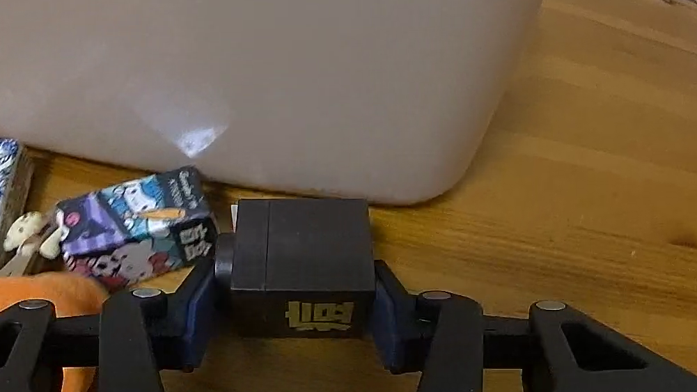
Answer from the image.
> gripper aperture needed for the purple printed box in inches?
1.3 inches
